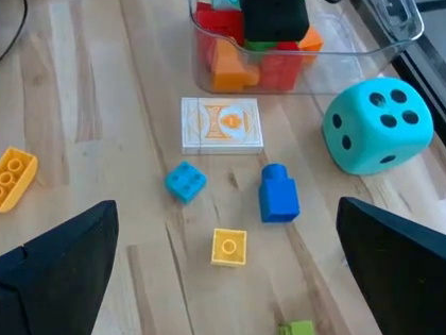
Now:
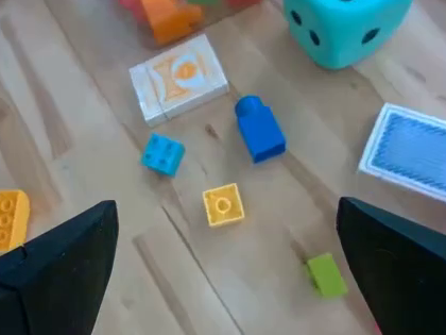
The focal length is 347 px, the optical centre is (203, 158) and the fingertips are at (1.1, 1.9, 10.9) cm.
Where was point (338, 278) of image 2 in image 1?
out of view
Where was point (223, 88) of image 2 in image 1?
[257, 149]
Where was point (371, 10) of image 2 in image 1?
[398, 141]
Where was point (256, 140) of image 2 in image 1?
[275, 203]
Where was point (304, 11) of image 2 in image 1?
[348, 119]
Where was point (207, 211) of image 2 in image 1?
[213, 246]
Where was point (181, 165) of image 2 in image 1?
[197, 197]
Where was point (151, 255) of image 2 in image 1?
[139, 268]
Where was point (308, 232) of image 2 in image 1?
[291, 299]
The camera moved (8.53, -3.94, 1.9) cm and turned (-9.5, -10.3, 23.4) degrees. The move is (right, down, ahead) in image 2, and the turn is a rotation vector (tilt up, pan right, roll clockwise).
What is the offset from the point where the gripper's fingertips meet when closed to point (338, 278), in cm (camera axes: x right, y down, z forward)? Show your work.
In image 1: out of view, so can't triangulate
Depth by eye ≈ 26.4 cm
Right of the camera = (x - centre x) · depth / focal length = (338 - 203) · 26.4 / 347 = 10.3 cm
Down from the camera = (y - centre y) · depth / focal length = (278 - 158) · 26.4 / 347 = 9.1 cm
Offset = (right, down, depth) - fingertips = (10.3, 9.1, 26.4) - (1.1, 1.9, 10.9) = (9.2, 7.2, 15.5) cm
If I closed now, would that point be between the fingertips? no
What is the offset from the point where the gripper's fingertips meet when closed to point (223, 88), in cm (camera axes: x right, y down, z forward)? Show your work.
In image 1: (257, 149)
Lens distortion: small
Without the rotation = (257, 149) rotated by (9.5, 10.3, -23.4) degrees = (303, 55)
Shift in x = 303 - 223 = 80 px
Pixels from centre = 303 - 203 = 100 px
Depth = (focal length · move right - pixels from centre · move ahead) / shift = (347 · 8.53 - 100 · 1.9) / 80 = (2959.91 - 190) / 80 = 2769.91 / 80 = 34.6 cm
Right of the camera = (x - centre x) · depth / focal length = (223 - 203) · 34.6 / 347 = 2.0 cm
Down from the camera = (y - centre y) · depth / focal length = (88 - 158) · 34.6 / 347 = -7.0 cm
Offset = (right, down, depth) - fingertips = (2.0, -7.0, 34.6) - (1.1, 1.9, 10.9) = (0.9, -8.9, 23.7) cm
If I closed now, would that point be between the fingertips? no
